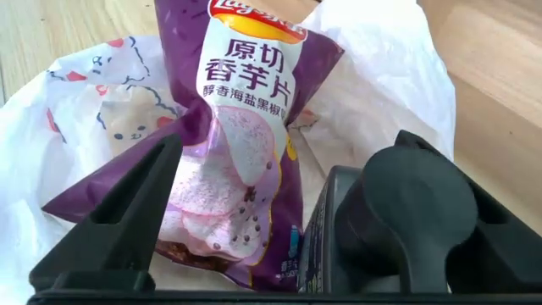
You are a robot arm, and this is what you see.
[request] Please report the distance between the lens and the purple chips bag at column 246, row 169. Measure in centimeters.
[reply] Approx. 14.5 centimeters.
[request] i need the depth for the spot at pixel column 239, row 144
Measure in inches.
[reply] Approx. 5.5 inches.
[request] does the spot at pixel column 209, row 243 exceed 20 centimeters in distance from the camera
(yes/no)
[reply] No.
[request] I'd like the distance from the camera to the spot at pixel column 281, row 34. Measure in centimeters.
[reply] Approx. 17.2 centimeters.
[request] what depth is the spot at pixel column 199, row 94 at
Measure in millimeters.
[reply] Approx. 146 millimeters.
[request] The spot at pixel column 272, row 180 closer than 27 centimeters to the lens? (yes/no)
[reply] Yes.
